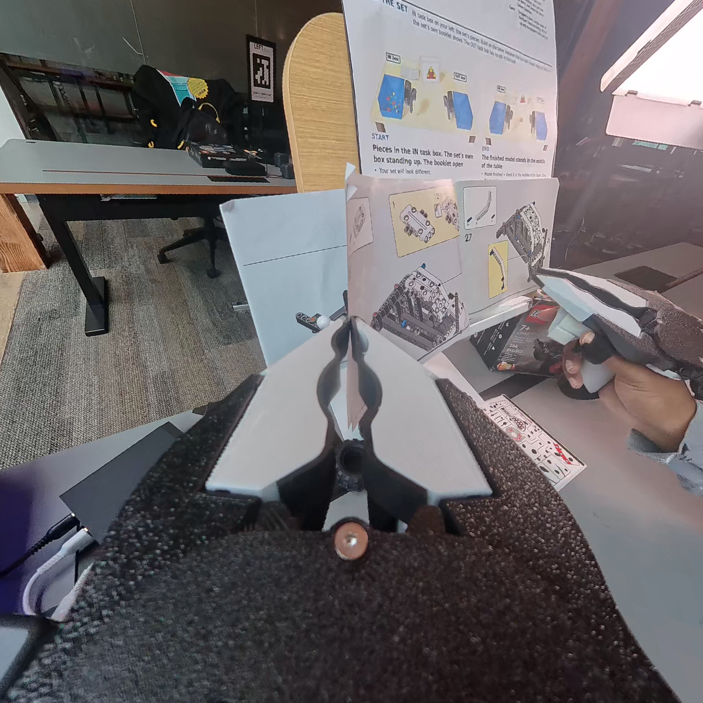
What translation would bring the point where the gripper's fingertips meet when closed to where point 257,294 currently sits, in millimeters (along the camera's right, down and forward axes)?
(-62, -23, 42)

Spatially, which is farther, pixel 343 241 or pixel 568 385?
pixel 568 385

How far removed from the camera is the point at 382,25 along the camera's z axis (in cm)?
19.4

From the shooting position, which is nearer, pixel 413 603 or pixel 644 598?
pixel 413 603

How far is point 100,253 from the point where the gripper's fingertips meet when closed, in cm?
258.3

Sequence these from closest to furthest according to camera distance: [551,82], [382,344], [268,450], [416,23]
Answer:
1. [268,450]
2. [382,344]
3. [416,23]
4. [551,82]

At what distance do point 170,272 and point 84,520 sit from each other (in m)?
2.036

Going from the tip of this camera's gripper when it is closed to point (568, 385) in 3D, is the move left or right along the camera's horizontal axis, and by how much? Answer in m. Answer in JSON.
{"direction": "right", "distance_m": 0.342}

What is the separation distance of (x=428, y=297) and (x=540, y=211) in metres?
0.230

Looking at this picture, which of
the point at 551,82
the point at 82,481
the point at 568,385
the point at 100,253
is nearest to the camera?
the point at 82,481

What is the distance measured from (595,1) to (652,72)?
229.9 cm

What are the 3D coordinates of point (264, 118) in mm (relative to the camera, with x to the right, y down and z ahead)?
(-584, -1562, 1980)

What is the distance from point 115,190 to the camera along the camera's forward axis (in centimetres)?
106.3

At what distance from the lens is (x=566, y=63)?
89.75 inches

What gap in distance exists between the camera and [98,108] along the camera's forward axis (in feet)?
8.227

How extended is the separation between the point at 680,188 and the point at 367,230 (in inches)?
65.02

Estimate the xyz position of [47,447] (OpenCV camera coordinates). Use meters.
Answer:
(-1.007, 0.318, 0.976)

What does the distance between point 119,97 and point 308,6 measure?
72.64 inches

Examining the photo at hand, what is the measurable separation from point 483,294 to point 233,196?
1402mm

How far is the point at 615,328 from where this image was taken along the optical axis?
0.871 feet

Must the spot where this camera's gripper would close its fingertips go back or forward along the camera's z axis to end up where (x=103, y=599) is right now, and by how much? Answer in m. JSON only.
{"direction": "back", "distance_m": 0.105}

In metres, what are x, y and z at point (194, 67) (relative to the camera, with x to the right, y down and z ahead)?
(-1.336, -2.415, 2.506)

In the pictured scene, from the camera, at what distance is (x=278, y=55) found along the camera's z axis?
274.1cm

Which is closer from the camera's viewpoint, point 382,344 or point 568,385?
point 382,344

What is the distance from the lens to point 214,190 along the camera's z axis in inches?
47.50

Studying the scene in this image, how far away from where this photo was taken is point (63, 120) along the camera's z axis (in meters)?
2.469

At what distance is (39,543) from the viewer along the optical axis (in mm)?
238
